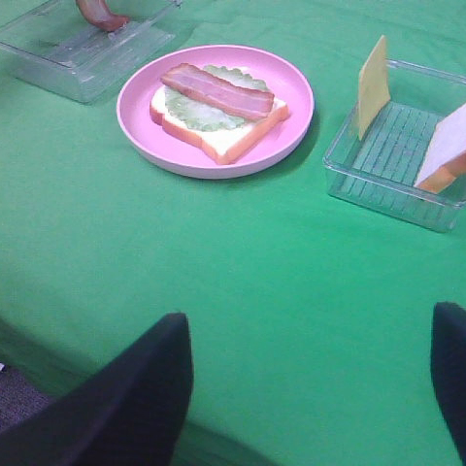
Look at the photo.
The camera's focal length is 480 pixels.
[request] How far into the scene is the sandwich at (217, 109), counting from the camera (cm)? Digits only.
[reply] 50.7
[request] How wide must the gripper open to fit around the sandwich at (217, 109) (cm)? Digits only.
[reply] 13.0
